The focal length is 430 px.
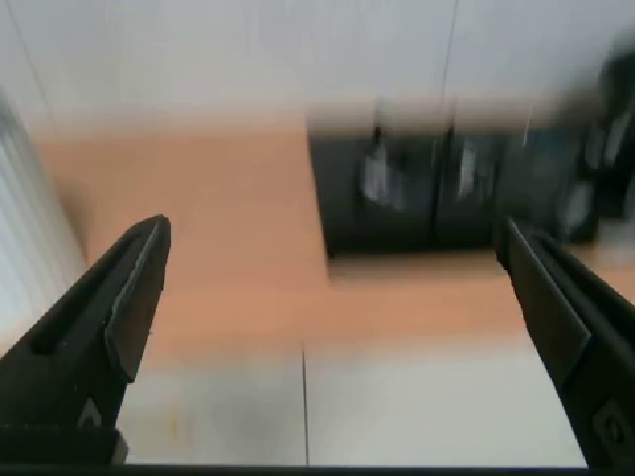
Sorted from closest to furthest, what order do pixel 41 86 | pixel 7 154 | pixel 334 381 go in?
pixel 7 154 → pixel 334 381 → pixel 41 86

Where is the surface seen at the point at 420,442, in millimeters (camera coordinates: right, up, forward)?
(173, -347, 735)

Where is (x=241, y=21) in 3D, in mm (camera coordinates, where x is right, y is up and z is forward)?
(-140, 396, 772)

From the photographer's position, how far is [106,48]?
787 mm

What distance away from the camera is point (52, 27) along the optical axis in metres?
0.75

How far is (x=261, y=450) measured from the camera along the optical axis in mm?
693

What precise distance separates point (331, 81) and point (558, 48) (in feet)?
1.50

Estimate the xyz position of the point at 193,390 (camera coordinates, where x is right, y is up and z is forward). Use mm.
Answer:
(-154, -189, 527)

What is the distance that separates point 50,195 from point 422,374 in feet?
1.57

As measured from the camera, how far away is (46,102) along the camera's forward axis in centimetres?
71.2

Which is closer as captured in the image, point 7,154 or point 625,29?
point 7,154

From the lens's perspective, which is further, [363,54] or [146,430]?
[363,54]

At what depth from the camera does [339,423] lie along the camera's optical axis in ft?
2.14

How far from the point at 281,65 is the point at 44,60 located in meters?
0.45

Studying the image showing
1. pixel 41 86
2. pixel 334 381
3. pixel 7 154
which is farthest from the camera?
pixel 41 86

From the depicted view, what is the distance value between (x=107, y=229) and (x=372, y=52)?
60.7cm

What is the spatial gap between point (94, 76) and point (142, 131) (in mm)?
282

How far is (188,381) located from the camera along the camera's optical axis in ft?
1.66

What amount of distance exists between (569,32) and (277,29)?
1.864ft

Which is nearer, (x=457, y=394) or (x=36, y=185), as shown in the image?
(x=36, y=185)

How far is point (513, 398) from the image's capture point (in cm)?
65.4

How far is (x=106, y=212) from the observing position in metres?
0.50

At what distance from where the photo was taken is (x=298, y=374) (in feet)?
1.72
